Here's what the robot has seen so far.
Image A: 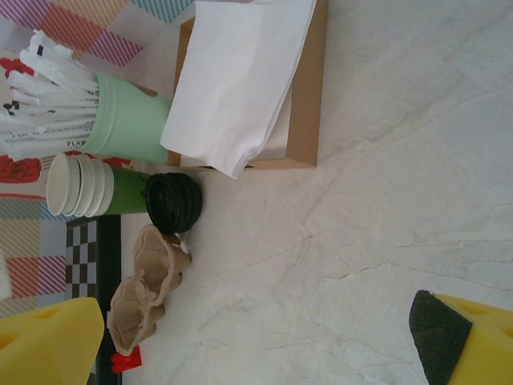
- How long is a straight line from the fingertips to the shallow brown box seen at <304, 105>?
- About 10.6 inches from the shallow brown box seen at <304, 105>.
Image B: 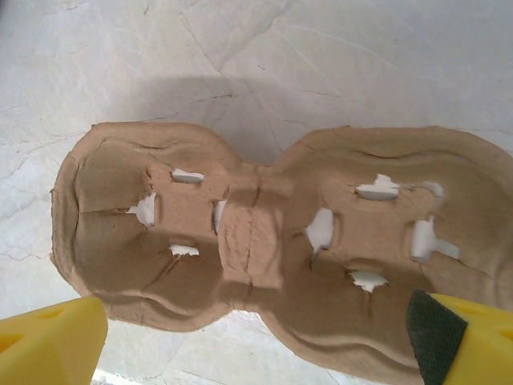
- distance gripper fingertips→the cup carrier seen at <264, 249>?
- 2.0 inches away.
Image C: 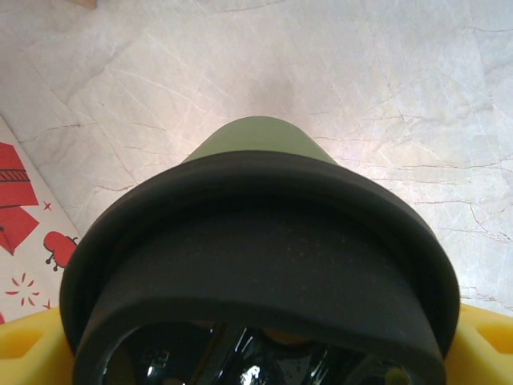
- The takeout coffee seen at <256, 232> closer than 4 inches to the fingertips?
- Yes.
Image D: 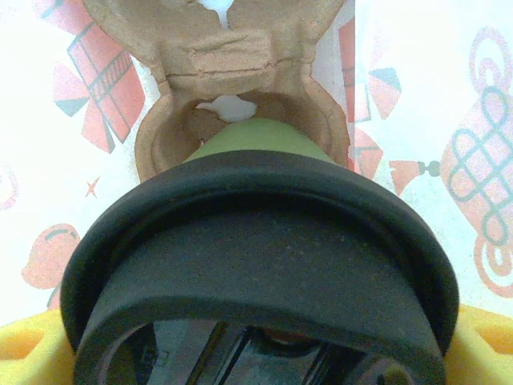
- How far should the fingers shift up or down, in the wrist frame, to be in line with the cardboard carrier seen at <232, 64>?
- The cardboard carrier seen at <232, 64> is 2.4 inches up.
